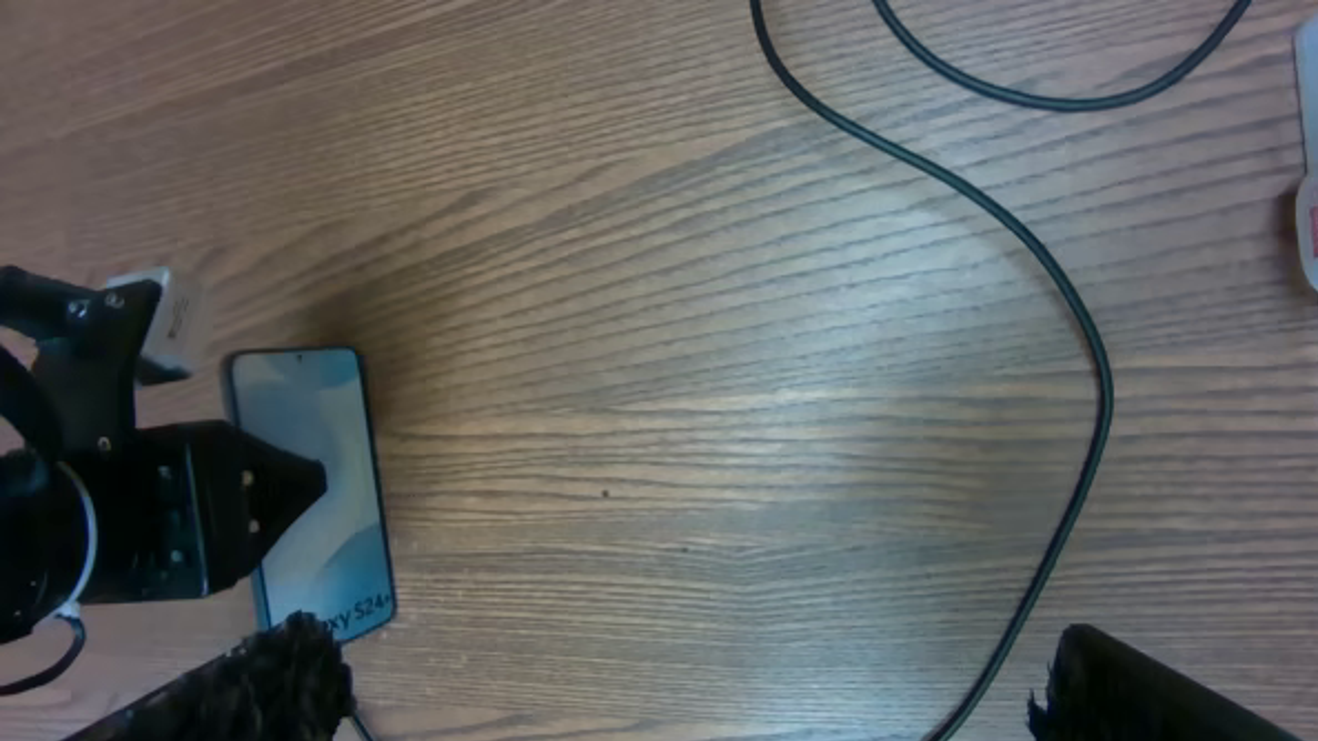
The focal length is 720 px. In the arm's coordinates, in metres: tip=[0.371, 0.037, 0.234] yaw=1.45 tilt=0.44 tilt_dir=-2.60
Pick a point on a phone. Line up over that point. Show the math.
Phone: at (298, 402)
Where the gripper would land: (854, 429)
Error right in the image ≈ -0.272 m
Error up in the image ≈ 0.006 m
Image right, in the arm's axes = (cos(yaw), sin(yaw)) = (cos(1.45), sin(1.45)) = (0.121, 0.993)
Image up, in the arm's axes = (-sin(yaw), cos(yaw)) = (-0.993, 0.121)
Move = error right * image right + error up * image up = -0.272 * (0.121, 0.993) + 0.006 * (-0.993, 0.121) = (-0.039, -0.269) m
New position = tip + move = (0.371, 0.037) + (-0.039, -0.269) = (0.332, -0.232) m
Distance to move = sqrt((-0.039)^2 + (-0.269)^2) = 0.272 m
Already lined up (within 0.02 m)? 0.272 >= 0.02, so no
